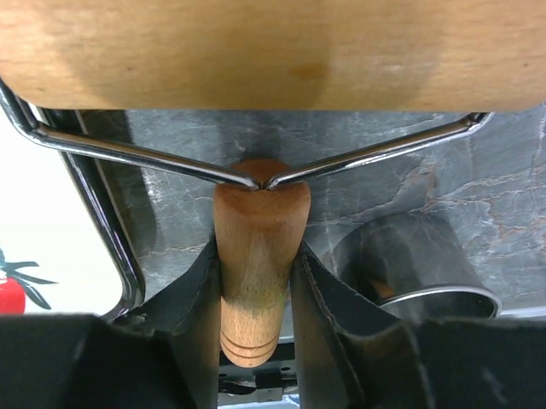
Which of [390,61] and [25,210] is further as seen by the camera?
[25,210]

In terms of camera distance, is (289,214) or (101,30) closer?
(101,30)

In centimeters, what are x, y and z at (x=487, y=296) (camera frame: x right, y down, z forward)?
(7.6, 3.3, 13.1)

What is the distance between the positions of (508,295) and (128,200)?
8.11 inches

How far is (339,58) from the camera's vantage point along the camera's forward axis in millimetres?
64

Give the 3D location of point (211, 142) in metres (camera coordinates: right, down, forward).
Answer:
(-0.019, -0.019, 0.113)

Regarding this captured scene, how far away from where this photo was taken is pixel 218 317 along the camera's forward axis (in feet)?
0.38

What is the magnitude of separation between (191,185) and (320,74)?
0.07 meters

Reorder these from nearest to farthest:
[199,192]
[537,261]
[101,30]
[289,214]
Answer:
[101,30] → [289,214] → [199,192] → [537,261]

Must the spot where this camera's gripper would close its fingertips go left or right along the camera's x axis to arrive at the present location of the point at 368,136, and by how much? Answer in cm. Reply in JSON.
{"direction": "right", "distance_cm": 3.5}

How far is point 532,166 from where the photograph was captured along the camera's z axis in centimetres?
13.5

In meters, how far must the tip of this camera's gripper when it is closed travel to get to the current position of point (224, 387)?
0.14

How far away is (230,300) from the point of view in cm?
13.1

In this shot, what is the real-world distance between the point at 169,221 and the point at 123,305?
0.139 ft

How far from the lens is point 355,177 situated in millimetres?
131

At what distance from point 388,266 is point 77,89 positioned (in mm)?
113

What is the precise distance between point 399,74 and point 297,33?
0.067ft

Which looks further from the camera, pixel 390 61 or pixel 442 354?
pixel 390 61

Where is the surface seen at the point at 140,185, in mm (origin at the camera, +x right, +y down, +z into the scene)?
(-45, -6, 123)

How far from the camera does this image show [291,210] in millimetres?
105

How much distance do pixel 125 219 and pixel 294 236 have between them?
6.4 centimetres

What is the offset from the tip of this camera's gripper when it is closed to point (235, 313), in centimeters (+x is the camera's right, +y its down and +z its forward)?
(-0.9, 2.2, -1.5)

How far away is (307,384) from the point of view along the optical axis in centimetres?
9.4

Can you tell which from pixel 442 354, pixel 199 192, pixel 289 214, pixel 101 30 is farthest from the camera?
pixel 199 192

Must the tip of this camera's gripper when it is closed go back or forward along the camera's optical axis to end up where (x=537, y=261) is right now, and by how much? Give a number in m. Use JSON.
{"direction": "forward", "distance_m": 0.035}

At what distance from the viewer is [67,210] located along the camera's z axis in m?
0.12

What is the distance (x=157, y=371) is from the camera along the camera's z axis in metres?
0.05
